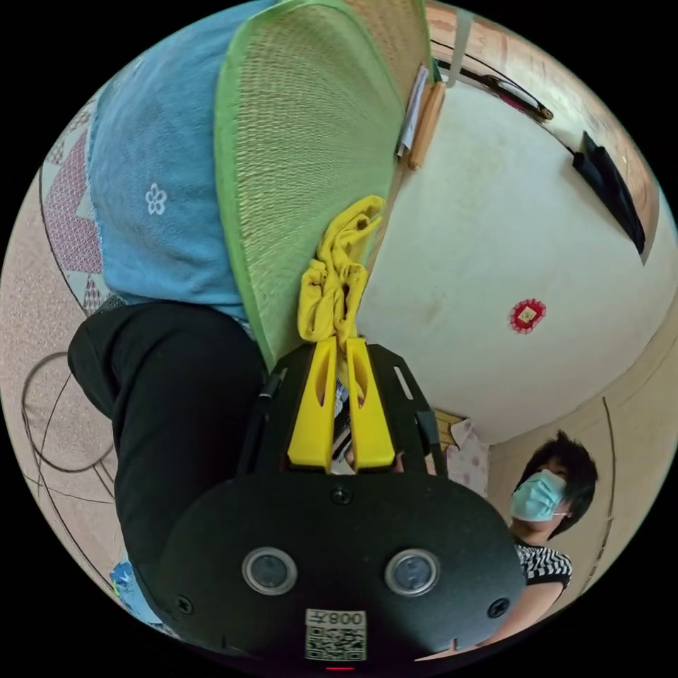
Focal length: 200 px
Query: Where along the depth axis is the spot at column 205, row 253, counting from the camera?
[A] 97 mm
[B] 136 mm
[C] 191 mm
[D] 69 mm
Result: [C]
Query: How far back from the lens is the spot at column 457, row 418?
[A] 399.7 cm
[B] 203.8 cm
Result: [B]
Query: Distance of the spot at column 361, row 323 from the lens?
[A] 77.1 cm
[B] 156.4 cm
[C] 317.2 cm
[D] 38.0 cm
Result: [B]
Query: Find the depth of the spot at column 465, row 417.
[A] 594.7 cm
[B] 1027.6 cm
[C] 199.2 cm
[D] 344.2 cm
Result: [C]
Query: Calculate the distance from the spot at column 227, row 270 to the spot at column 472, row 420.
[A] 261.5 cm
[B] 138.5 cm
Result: [A]
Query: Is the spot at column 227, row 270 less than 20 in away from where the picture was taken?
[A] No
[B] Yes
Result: [B]
